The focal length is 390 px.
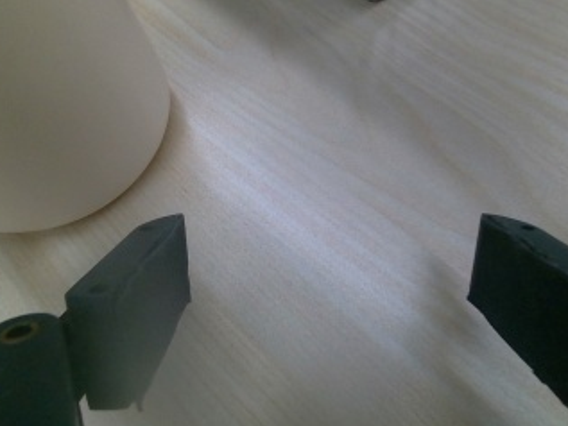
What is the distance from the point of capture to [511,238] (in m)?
0.079

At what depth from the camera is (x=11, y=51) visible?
0.083 m

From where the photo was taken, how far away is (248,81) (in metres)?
0.150

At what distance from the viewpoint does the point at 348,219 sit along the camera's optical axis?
12.7 centimetres

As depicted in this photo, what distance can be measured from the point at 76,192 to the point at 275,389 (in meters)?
0.082

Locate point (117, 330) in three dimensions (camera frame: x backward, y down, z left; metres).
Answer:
(-0.065, 0.019, 0.027)

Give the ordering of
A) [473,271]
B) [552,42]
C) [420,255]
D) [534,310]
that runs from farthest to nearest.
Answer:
[552,42], [420,255], [473,271], [534,310]

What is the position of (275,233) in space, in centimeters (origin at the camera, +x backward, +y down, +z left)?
(-12.6, 0.7, 0.3)

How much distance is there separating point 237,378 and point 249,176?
0.211ft

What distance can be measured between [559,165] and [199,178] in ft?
0.406

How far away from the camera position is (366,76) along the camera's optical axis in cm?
14.8

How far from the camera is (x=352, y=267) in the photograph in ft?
0.396

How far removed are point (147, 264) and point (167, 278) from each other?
1.1cm

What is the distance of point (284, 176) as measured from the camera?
0.439ft

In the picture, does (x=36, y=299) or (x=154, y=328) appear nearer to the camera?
(x=154, y=328)

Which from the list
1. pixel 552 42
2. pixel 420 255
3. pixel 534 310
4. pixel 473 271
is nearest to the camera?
pixel 534 310

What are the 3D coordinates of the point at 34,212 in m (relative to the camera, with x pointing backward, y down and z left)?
(-0.117, 0.000, 0.074)

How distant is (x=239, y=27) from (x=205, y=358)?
128 mm

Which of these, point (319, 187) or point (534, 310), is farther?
point (319, 187)

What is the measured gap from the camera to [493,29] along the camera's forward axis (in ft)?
0.501

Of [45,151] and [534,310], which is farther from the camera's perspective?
[45,151]

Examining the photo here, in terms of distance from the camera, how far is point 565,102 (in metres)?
0.139

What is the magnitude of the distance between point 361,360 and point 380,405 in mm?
13
